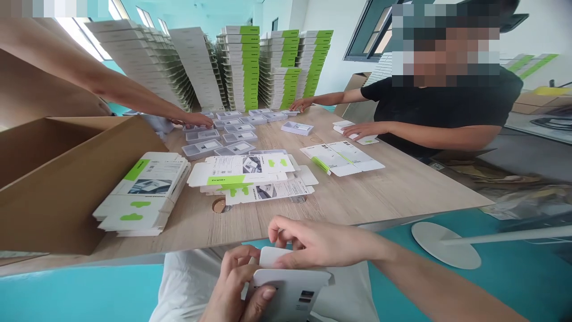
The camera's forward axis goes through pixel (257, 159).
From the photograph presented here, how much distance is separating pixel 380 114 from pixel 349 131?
398 mm

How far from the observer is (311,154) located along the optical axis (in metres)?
0.497

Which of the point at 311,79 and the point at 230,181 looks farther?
the point at 311,79

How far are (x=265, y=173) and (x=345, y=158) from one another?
1.013 feet

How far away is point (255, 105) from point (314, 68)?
1.491 ft

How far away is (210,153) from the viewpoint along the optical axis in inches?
20.13

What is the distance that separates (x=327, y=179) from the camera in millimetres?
431

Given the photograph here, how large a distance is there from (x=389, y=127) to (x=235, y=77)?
2.515ft

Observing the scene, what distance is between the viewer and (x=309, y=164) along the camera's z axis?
0.486m

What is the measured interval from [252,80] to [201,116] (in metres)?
0.435

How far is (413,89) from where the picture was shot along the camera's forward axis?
0.597 meters

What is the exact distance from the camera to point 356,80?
187.7 cm

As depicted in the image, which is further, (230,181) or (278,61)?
(278,61)

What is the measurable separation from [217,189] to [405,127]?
28.38 inches

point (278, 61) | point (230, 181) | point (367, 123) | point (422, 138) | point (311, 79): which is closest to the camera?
point (230, 181)

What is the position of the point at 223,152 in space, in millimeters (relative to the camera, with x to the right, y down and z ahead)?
(-128, -33, 517)

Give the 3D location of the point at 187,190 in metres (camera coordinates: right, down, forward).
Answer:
(-0.198, 0.121, 0.394)

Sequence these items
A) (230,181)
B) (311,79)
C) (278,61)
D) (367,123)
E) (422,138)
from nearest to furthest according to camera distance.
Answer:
(230,181), (422,138), (367,123), (278,61), (311,79)

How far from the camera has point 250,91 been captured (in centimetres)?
80.3

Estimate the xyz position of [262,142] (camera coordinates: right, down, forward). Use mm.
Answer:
(21, -97, 608)

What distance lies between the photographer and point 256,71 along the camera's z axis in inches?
28.58

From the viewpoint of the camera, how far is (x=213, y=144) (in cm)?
55.2

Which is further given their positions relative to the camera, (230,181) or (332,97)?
(332,97)
